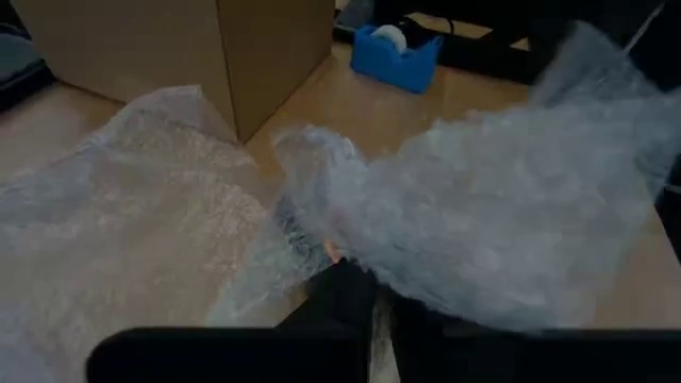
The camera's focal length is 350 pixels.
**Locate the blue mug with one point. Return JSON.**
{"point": null}

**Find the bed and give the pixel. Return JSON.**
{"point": null}

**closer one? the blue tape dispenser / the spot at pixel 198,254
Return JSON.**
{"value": "spot at pixel 198,254"}

